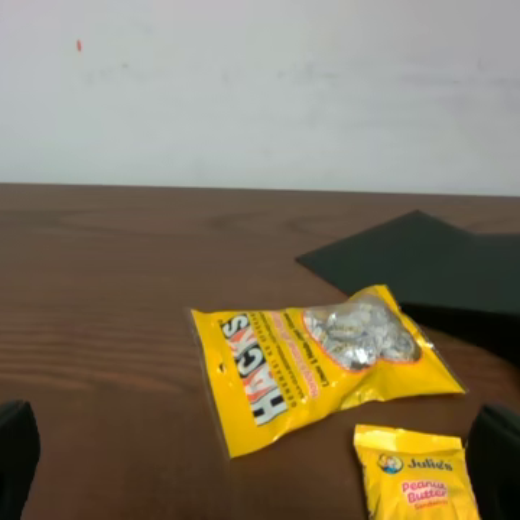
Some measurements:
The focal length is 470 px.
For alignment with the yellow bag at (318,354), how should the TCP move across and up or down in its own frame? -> Right by 0.045 metres; down by 0.117 metres.
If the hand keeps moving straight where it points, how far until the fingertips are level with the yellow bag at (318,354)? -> 0.177 metres.
